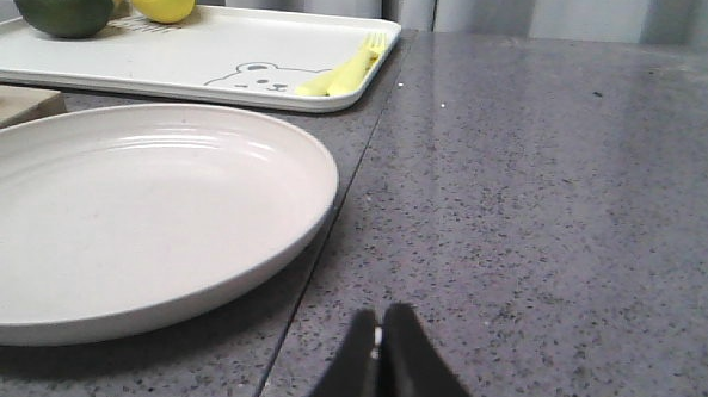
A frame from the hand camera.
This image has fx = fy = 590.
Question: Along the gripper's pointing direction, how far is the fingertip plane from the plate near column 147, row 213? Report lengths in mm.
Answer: about 166 mm

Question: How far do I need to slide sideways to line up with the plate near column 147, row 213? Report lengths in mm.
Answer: 116 mm left

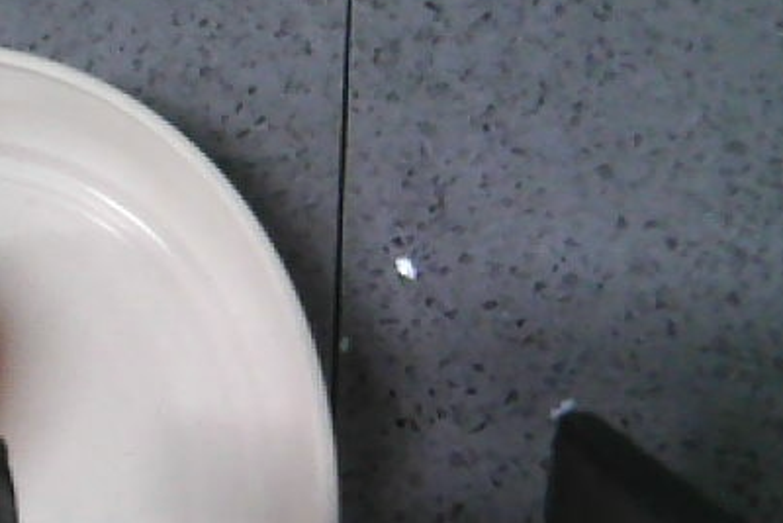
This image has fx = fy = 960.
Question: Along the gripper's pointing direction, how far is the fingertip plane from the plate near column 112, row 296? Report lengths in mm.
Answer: about 78 mm

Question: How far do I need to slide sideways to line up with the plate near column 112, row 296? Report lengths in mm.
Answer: 36 mm left

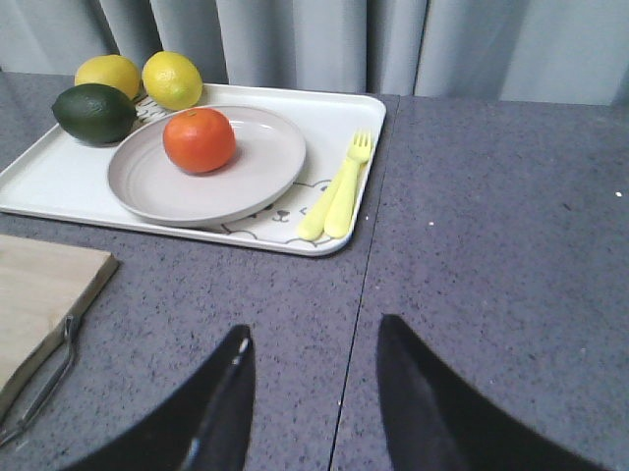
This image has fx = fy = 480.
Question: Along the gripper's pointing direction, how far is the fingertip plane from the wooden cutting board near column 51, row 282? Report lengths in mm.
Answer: about 246 mm

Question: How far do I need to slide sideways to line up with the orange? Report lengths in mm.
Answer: 112 mm left

